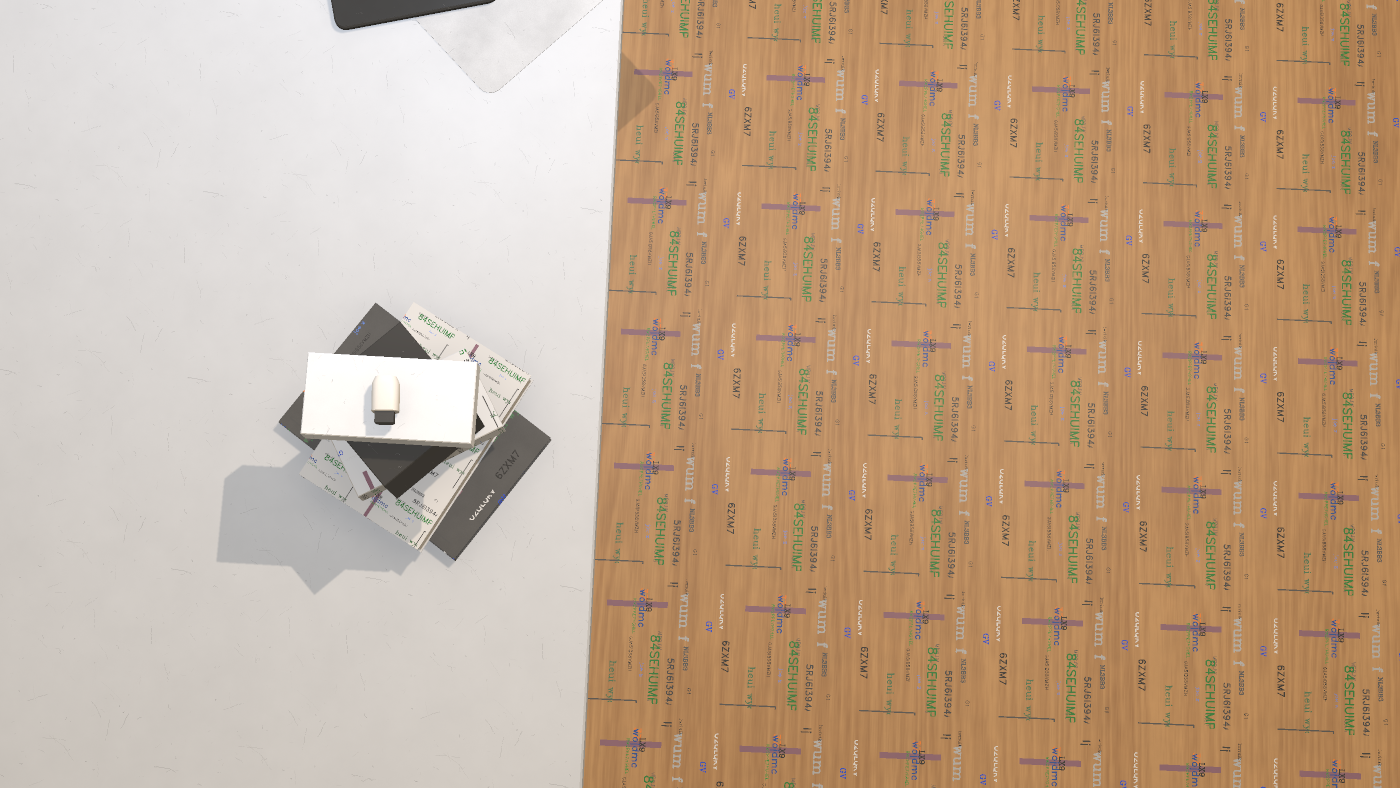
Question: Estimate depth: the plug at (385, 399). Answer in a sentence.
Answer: It's roughly 1.82 metres from the lens.

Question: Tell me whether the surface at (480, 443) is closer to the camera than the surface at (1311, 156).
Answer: yes

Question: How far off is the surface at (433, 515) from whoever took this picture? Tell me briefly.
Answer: Roughly 1.96 metres from the viewpoint.

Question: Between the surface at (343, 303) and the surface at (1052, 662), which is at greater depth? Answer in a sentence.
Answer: The surface at (1052, 662) is deeper.

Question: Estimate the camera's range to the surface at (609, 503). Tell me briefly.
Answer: 2.77 metres from the camera.

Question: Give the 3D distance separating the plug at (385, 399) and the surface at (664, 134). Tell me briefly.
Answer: Straight line: 1.12 metres.

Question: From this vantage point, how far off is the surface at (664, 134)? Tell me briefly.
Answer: 2.86 metres or so.

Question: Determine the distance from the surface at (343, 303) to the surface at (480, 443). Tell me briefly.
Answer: 0.20 metres

